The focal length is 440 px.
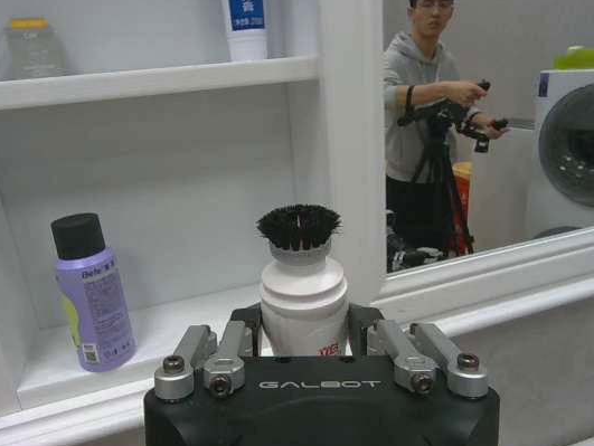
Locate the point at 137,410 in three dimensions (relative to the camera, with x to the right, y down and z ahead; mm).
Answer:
(-125, 147, 342)

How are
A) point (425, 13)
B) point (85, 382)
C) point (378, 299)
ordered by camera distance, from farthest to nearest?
1. point (425, 13)
2. point (378, 299)
3. point (85, 382)

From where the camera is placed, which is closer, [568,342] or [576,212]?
[568,342]

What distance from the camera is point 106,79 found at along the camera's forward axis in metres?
0.30

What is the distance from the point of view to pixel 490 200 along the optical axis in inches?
87.71

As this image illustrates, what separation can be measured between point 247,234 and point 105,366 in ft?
0.60

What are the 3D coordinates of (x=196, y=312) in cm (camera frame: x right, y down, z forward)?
(-9.9, 8.8, 43.2)

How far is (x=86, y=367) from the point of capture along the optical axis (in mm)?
348

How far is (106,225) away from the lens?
0.41 meters

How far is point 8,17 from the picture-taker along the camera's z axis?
1.102 ft

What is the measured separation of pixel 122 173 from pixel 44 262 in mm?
110

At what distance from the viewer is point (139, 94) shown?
0.31m

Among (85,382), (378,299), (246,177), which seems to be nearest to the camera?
(85,382)

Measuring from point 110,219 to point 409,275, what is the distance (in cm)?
28.4

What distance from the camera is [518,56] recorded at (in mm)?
2536

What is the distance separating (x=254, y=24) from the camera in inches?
14.23

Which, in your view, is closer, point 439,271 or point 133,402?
point 133,402

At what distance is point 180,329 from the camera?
0.41 metres

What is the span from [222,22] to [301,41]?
8.4 centimetres

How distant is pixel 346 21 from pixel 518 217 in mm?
2059

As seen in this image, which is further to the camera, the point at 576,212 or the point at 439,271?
the point at 576,212

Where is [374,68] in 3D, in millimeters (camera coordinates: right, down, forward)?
(58, -116, 332)

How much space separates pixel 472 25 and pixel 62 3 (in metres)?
2.99
